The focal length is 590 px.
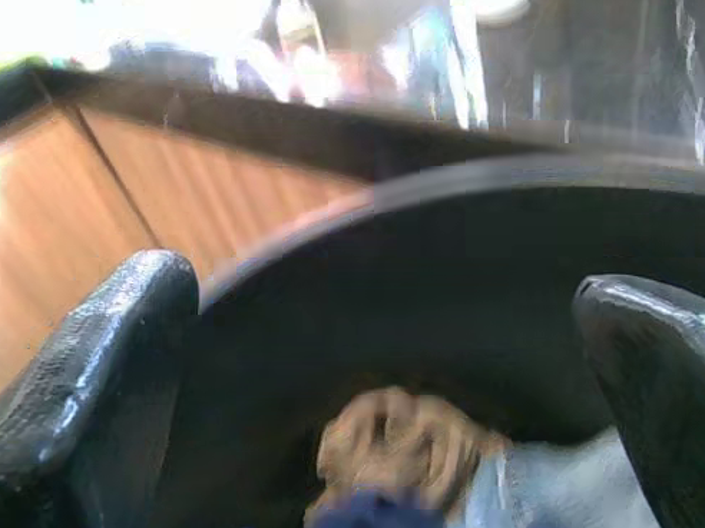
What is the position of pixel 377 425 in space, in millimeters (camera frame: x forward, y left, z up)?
(293, -12, -79)

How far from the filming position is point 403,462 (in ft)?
0.93

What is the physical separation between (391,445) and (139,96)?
74.5cm

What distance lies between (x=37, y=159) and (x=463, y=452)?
982 mm

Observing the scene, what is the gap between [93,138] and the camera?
968 millimetres

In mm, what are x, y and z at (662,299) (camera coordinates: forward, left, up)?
(83, -43, -5)

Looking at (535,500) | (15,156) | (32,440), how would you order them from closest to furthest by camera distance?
(32,440)
(535,500)
(15,156)

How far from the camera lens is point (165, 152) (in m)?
0.89

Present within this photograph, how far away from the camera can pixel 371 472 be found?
0.924 ft

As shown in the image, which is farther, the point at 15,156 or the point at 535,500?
the point at 15,156

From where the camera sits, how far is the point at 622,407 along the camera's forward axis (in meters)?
0.09

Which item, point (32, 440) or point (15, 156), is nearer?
point (32, 440)

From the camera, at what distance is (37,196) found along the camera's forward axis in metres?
1.03

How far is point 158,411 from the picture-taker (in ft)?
0.26

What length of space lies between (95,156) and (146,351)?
109.3 centimetres

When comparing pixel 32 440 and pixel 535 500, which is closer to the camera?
pixel 32 440

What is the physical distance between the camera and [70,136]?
101.7 centimetres

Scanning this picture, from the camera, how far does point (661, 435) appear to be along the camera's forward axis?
8.0cm

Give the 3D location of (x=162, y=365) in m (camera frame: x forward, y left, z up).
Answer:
(0.081, 0.026, -0.014)

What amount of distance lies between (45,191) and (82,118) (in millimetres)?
178

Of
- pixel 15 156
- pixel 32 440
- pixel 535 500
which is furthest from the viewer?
pixel 15 156

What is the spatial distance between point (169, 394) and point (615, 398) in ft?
0.23

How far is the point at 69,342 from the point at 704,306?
0.08 meters
